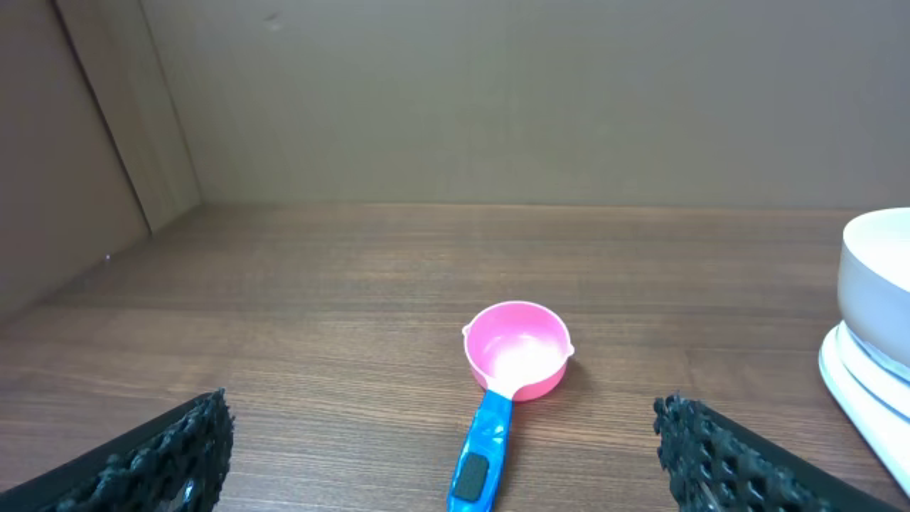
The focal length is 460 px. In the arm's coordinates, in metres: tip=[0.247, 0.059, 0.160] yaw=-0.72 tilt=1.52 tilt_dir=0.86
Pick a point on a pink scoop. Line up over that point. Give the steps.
Pink scoop: pixel (519, 349)
Where the gripper would land: below the picture
Gap right in the picture: about 0.038 m
Gap up in the picture: about 0.205 m
Picture right, in the arm's axes = (cos(yaw), sin(yaw)) = (cos(-0.72), sin(-0.72)) = (0.752, -0.659)
Picture up, in the arm's axes = (-sin(yaw), cos(yaw)) = (0.659, 0.752)
Move = gap right * picture right + gap up * picture up = 0.038 * (0.752, -0.659) + 0.205 * (0.659, 0.752) = (0.164, 0.129) m
Goal = tip + move = (0.247, 0.059) + (0.164, 0.129) = (0.411, 0.188) m
Distance to move = sqrt(0.164^2 + 0.129^2) = 0.209 m
Lined up already (within 0.02 m)? 0.209 >= 0.02, so no
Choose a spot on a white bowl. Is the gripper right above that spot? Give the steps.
White bowl: pixel (873, 282)
Where the gripper would land: below the picture
Gap right in the picture: about 0.230 m
Gap up in the picture: about 0.151 m
Picture right, in the arm's axes = (cos(yaw), sin(yaw)) = (cos(-0.72), sin(-0.72)) = (0.752, -0.659)
Picture up, in the arm's axes = (-sin(yaw), cos(yaw)) = (0.659, 0.752)
Move = gap right * picture right + gap up * picture up = 0.230 * (0.752, -0.659) + 0.151 * (0.659, 0.752) = (0.272, -0.038) m
Goal = tip + move = (0.247, 0.059) + (0.272, -0.038) = (0.519, 0.021) m
Distance to move = sqrt(0.272^2 + (-0.038)^2) = 0.275 m
Lined up (within 0.02 m)? 0.275 >= 0.02, so no
